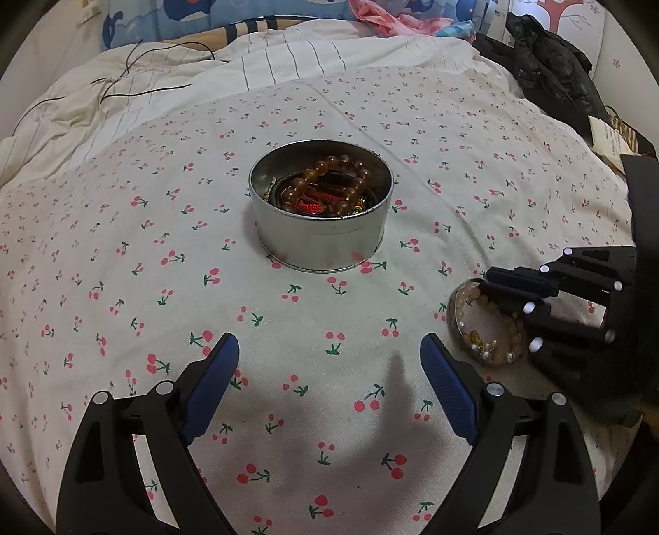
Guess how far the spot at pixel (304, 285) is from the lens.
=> Somewhere near 16 centimetres.
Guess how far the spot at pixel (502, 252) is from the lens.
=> Somewhere near 17 centimetres.
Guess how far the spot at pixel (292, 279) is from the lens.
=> Somewhere near 16 centimetres.
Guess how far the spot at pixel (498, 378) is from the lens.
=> Somewhere near 13 centimetres.
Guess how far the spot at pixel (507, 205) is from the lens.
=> Somewhere near 20 centimetres.
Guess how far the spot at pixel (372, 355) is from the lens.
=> Somewhere near 14 centimetres.
